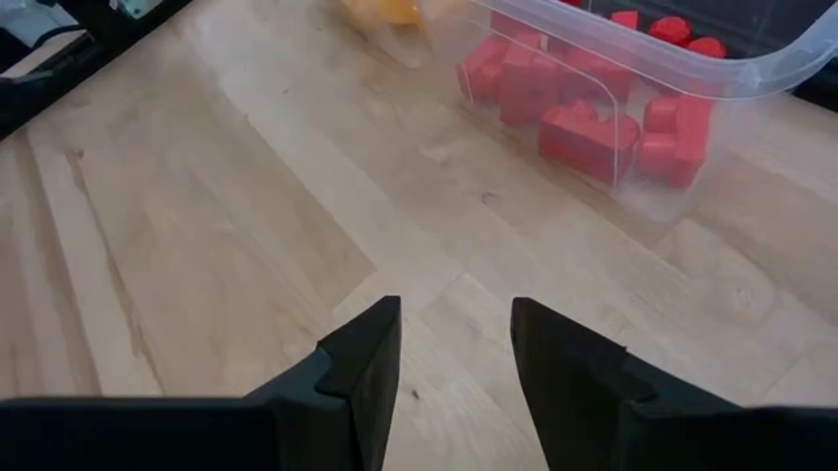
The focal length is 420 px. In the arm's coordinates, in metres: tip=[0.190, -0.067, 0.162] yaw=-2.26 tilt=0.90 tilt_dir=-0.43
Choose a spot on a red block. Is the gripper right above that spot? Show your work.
Red block: at (589, 143)
Where the gripper would land: (529, 398)
Offset right in the picture ~ 0.061 m
Offset up in the picture ~ 0.149 m
Picture right, in the arm's axes = (cos(yaw), sin(yaw)) = (cos(-2.26), sin(-2.26)) = (-0.636, -0.772)
Picture up, in the arm's axes = (-sin(yaw), cos(yaw)) = (0.772, -0.636)
Move = offset right * picture right + offset up * picture up = 0.061 * (-0.636, -0.772) + 0.149 * (0.772, -0.636) = (0.076, -0.142) m
New position = tip + move = (0.190, -0.067) + (0.076, -0.142) = (0.266, -0.209) m
Length of the move = sqrt(0.076**2 + (-0.142)**2) = 0.161 m
Lined up (within 0.02 m)? 0.161 >= 0.02, so no
